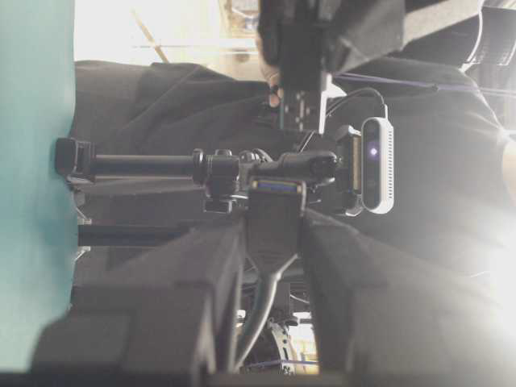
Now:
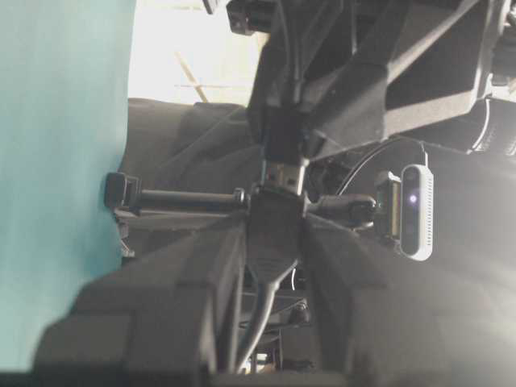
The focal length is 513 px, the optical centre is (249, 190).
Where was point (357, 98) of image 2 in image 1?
moved
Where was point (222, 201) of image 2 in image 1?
[181, 163]
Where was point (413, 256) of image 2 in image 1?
[374, 210]
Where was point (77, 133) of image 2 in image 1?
[18, 97]
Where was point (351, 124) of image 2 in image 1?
moved
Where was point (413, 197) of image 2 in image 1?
[373, 150]
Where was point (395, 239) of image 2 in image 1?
[357, 194]
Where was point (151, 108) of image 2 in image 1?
[106, 70]
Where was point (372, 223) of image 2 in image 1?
[333, 179]
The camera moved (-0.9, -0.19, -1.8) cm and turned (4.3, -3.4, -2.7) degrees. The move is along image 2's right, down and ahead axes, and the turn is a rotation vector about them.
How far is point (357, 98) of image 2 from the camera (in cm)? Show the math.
Match in image 1: it moved, so can't triangulate
Estimated depth ≈ 14.4 cm
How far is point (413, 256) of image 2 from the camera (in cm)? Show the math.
Match in image 1: (374, 210)
Lens distortion: small
Corrected for the turn = (374, 210) rotated by (-4.3, 3.4, 2.7) degrees = (406, 256)
Parallax in x = 406 - 413 = -7 px, too small to triangulate
Estimated depth ≈ 49.2 cm
